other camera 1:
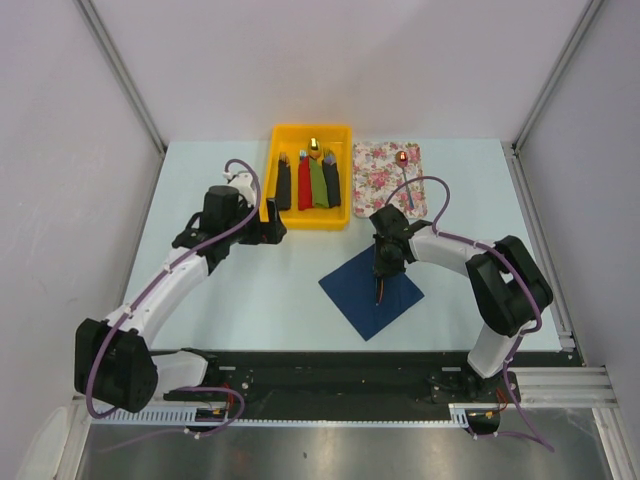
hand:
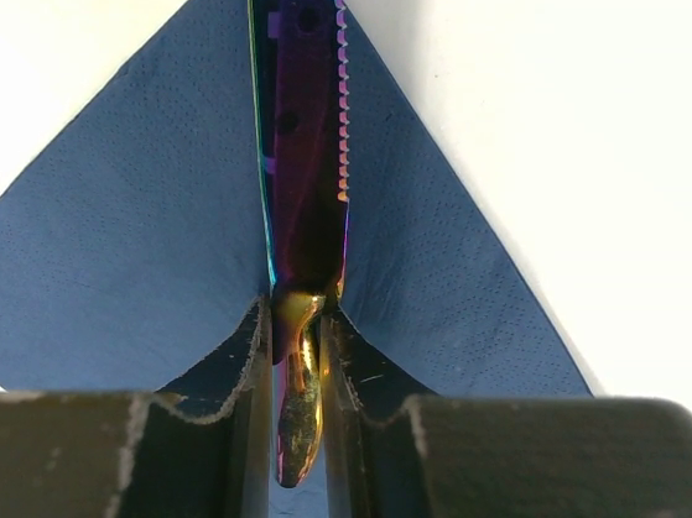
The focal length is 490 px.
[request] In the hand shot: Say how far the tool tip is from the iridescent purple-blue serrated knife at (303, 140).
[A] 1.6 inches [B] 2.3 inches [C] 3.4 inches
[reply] B
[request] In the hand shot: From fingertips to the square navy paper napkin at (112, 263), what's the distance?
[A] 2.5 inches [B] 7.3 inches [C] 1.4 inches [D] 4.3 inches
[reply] A
